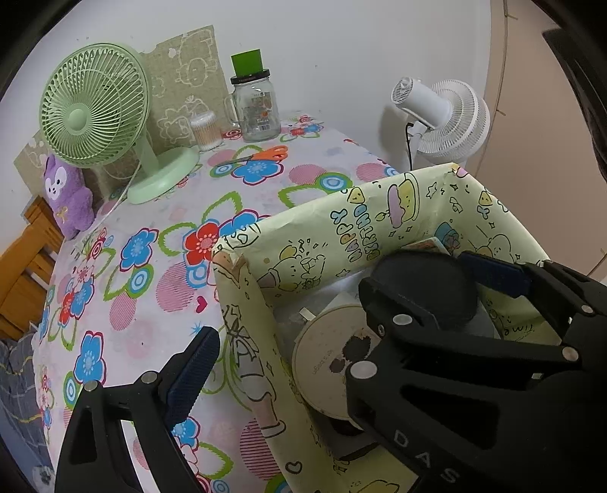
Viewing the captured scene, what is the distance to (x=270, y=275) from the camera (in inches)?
6.04

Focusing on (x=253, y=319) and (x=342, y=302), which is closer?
(x=253, y=319)

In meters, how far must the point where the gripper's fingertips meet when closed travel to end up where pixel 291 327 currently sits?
0.056

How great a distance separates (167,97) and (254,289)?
50.8 cm

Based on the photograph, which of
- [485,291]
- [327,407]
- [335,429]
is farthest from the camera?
[485,291]

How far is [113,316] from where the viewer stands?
214 millimetres

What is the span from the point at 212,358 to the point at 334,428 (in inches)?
4.02

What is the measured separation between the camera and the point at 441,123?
468 mm

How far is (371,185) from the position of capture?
0.137 metres

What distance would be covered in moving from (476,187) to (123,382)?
0.376 meters

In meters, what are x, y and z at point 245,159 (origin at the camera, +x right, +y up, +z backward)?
(-0.105, 0.182, -0.364)

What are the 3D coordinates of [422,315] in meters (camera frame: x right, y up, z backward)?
(0.044, -0.019, -0.078)

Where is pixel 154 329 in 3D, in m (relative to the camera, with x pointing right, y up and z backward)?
(-0.159, -0.068, -0.201)

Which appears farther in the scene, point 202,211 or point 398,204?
point 202,211

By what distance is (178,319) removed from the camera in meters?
0.206

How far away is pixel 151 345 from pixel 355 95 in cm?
72.1

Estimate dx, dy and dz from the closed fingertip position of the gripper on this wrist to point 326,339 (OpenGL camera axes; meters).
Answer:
(0.012, -0.011, -0.007)

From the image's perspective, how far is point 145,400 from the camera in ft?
0.186

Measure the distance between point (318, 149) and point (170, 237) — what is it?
269 millimetres

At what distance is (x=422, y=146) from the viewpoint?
54.8 centimetres

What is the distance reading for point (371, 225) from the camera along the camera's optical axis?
0.159 m

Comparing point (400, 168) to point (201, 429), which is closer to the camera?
point (201, 429)

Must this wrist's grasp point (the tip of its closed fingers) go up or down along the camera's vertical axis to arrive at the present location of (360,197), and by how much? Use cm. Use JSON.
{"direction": "up", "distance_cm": 7.7}

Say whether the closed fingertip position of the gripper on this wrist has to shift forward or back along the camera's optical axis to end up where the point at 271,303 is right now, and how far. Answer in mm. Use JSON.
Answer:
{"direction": "forward", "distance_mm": 47}

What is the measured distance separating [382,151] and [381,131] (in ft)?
0.267

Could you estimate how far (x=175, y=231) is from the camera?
0.281 m

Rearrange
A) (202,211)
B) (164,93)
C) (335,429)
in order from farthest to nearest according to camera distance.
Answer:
1. (164,93)
2. (202,211)
3. (335,429)
